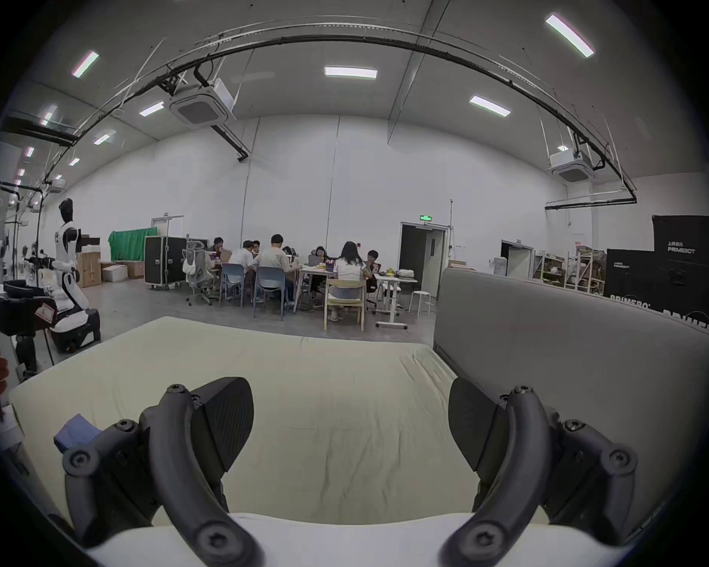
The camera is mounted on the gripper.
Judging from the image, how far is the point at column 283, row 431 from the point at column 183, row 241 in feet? ~19.5ft.
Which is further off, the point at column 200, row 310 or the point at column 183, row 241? The point at column 183, row 241.
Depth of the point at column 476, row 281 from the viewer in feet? ~2.9ft.
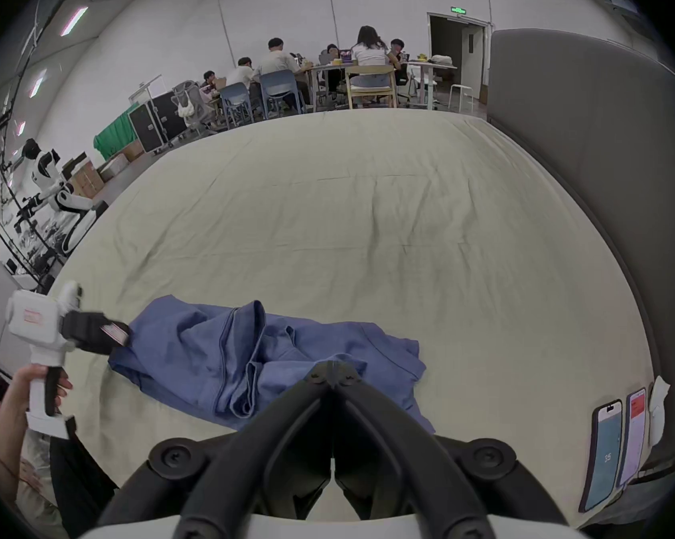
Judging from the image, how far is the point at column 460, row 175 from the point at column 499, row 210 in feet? ~0.4ft.
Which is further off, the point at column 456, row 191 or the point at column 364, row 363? The point at column 456, row 191.
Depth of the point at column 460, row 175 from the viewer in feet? ~1.5ft.
